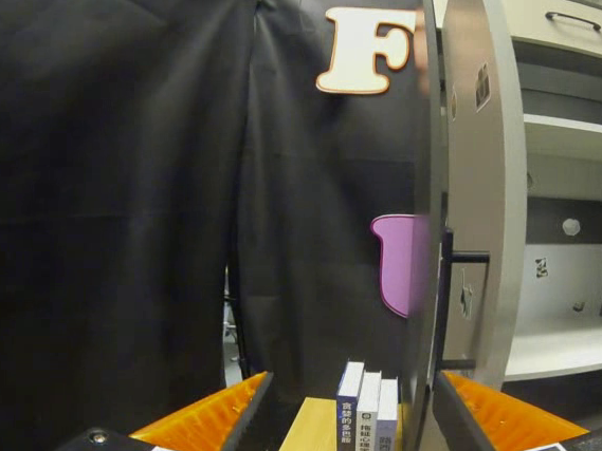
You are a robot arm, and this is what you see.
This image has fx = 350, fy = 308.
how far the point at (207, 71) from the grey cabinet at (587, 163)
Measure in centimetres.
88.9
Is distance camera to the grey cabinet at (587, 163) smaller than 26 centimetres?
no
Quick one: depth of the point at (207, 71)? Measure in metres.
0.620
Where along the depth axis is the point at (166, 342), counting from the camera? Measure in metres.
0.532
